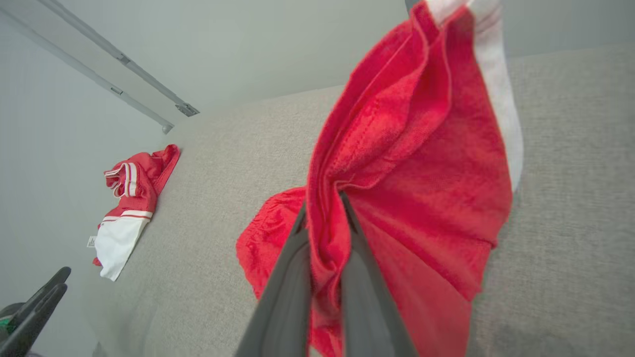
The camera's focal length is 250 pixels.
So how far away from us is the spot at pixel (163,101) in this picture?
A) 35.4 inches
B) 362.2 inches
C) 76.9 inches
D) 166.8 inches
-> A)
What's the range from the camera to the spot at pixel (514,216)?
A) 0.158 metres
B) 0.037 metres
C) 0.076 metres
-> A)
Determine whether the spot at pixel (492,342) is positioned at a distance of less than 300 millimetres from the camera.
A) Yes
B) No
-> A)
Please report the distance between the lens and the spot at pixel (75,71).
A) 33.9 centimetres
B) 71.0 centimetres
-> B)
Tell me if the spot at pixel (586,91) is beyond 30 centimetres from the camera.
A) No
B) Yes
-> A)
